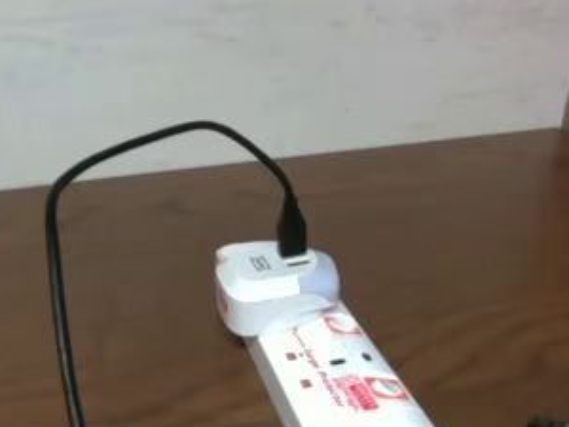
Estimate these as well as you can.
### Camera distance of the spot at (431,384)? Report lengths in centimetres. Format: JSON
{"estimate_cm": 36.4}

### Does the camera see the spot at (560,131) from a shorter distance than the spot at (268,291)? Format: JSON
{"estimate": false}

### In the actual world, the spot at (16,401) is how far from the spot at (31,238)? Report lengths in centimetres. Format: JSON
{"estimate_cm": 20.0}

